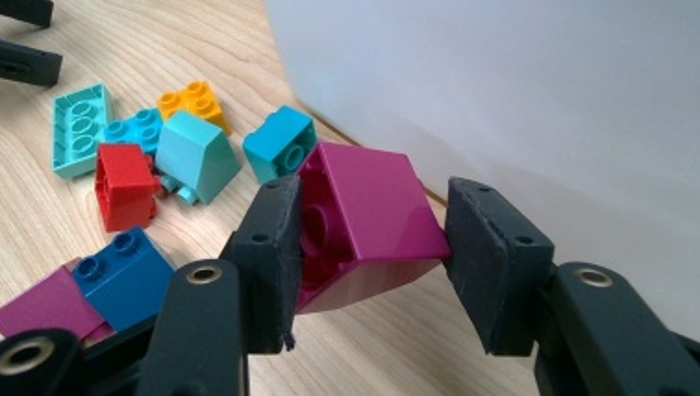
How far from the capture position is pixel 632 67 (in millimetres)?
87

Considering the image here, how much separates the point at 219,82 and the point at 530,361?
0.235 metres

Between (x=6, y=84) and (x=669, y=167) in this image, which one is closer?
(x=669, y=167)

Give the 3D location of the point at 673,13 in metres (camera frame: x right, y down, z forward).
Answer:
(0.060, -0.034, 0.075)

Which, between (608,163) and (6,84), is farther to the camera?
(6,84)

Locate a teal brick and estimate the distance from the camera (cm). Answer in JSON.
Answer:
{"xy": [280, 143], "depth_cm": 18.7}

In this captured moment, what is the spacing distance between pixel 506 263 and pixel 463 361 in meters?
0.100

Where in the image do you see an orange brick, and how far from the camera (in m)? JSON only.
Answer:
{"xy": [193, 102], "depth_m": 0.225}

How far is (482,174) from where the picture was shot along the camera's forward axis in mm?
151

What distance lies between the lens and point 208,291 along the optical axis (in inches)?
2.54

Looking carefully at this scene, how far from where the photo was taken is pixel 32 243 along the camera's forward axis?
20.5 cm

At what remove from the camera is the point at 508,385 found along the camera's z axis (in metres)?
0.152

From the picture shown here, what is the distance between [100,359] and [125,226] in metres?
0.153

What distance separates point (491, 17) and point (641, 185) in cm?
5.9

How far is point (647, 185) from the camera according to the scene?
0.105 metres

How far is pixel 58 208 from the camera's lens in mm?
217

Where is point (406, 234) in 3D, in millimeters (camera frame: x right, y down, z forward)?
(13, 9, 96)

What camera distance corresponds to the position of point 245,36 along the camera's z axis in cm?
28.9

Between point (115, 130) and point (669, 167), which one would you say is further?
point (115, 130)

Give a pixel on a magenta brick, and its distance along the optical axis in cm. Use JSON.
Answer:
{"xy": [367, 219], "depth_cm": 9.3}
